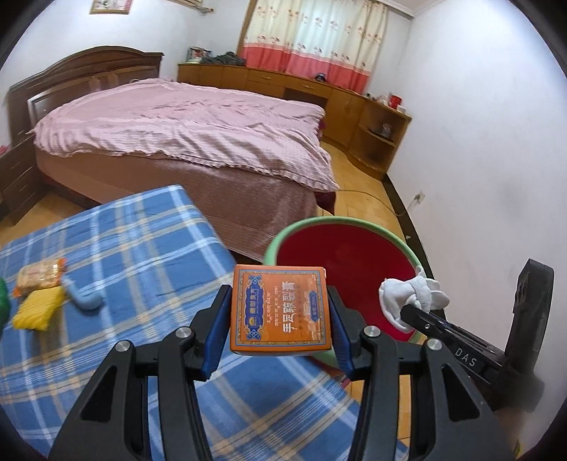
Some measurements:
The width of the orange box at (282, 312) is 4.8 cm.
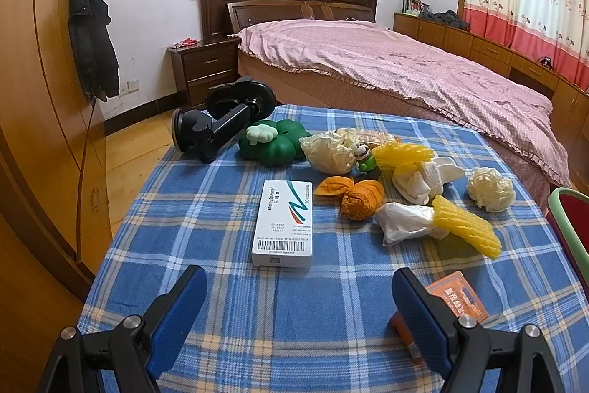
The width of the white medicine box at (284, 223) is 5.0 cm.
